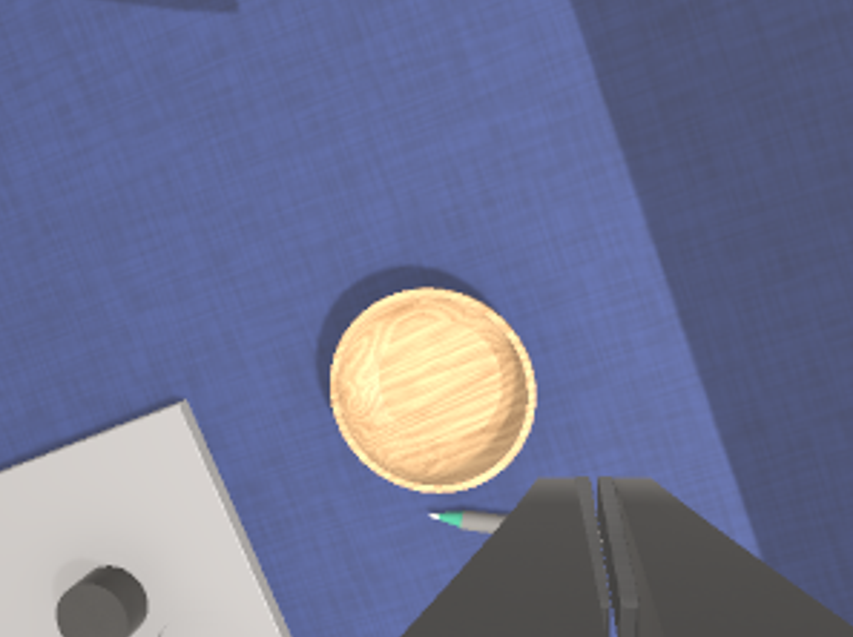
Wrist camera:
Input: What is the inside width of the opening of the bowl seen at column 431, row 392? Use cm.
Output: 8.2
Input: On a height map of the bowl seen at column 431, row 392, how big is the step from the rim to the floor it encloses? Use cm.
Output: 1.7
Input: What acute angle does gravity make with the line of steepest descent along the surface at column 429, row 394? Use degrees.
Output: 90
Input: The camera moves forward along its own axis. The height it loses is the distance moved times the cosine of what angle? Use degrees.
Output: 18
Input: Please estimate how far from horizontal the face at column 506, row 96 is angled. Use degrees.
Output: 0
